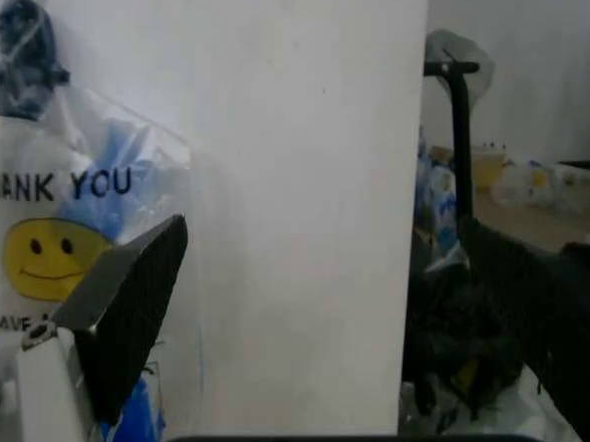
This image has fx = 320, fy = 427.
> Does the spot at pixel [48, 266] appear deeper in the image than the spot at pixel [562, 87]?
No
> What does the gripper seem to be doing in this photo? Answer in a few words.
Possibly reaching toward a white panel
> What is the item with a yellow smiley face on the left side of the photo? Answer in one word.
Bag
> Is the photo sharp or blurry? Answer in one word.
Blurry
